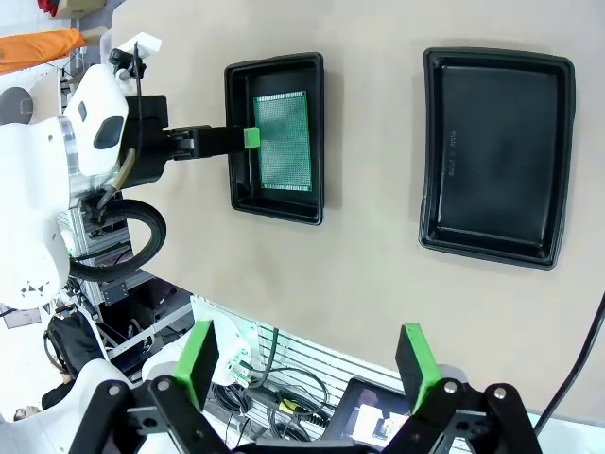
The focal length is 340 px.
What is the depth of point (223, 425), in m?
1.012
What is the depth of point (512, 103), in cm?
25.2
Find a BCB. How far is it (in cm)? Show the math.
Position in the image: (284, 142)
Endpoints: (279, 93), (287, 189)
Size in the image = √((287 − 279)² + (189 − 93)²) = 96 px
Physical size ≈ 12.1 cm
Depth = focal length × physical size ÷ size in the image = 340 × 12.1 ÷ 96 = 42.9 cm
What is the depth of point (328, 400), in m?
0.720
